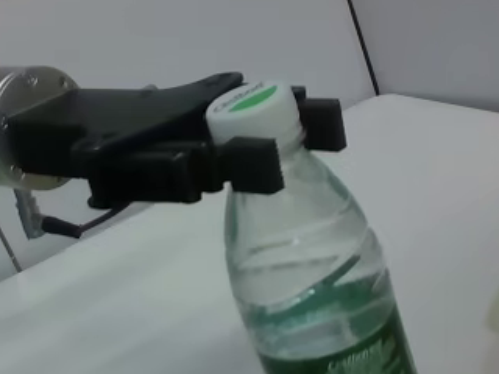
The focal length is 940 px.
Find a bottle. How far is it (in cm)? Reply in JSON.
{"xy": [336, 346], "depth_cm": 36.4}
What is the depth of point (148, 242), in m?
0.83
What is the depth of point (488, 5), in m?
0.76
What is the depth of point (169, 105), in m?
0.37
